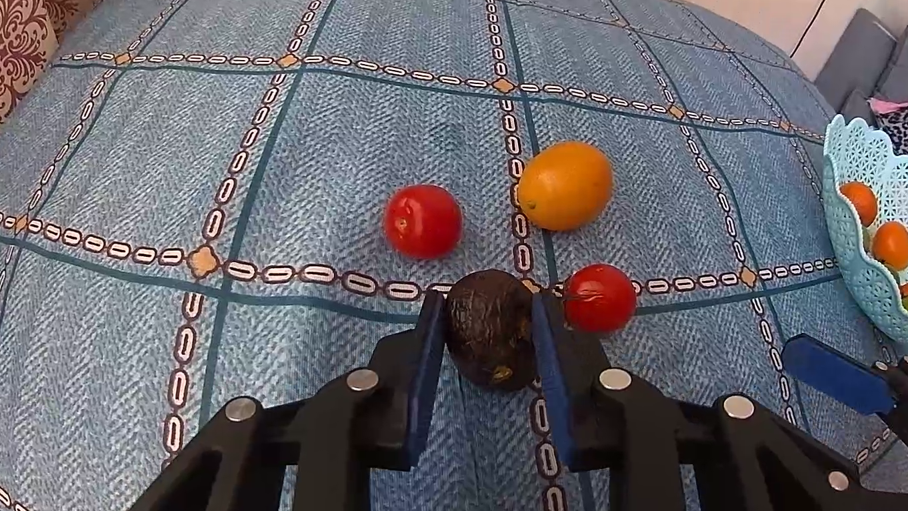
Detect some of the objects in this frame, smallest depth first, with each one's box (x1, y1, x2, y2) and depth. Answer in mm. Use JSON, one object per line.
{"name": "red cherry tomato", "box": [564, 264, 636, 334], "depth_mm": 139}
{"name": "red cherry tomato", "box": [383, 185, 462, 259], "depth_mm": 142}

